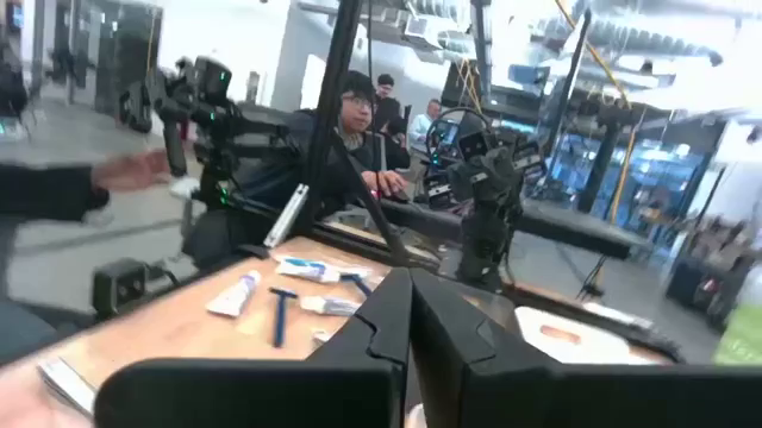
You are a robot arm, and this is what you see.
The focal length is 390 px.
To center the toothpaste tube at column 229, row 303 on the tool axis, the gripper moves 194 mm to the left and 212 mm down.
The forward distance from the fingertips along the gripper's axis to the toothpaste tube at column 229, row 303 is 310 mm.
